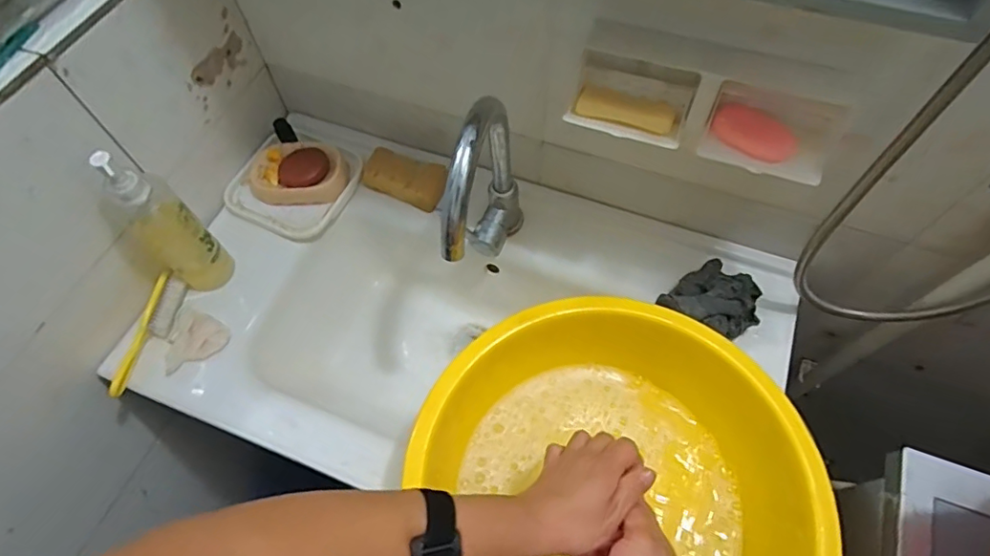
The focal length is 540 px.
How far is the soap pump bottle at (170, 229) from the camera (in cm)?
64.0
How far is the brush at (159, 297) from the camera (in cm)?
67.1
